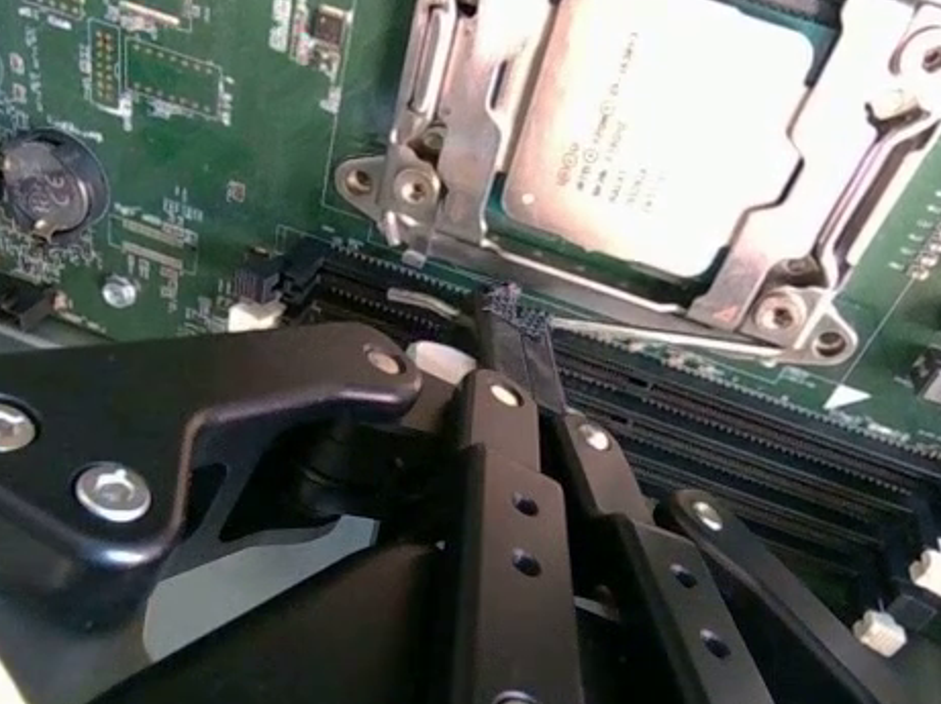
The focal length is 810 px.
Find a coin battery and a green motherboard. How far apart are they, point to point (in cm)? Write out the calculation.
Coin battery: at (45, 182), depth ≈ 17.0 cm
Green motherboard: at (174, 84), depth ≈ 15.6 cm
Difference across the image ≈ 3.5 cm
Depth difference = 17.0 − 15.6 = 1.4 cm
Straight-line distance = √(difference across the image² + depth difference²) = √(3.5² + 1.4²) = 3.8 cm
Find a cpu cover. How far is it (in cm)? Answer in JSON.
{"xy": [803, 239], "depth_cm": 13.5}
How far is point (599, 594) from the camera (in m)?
0.100
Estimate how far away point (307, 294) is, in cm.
16.4
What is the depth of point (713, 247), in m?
0.138
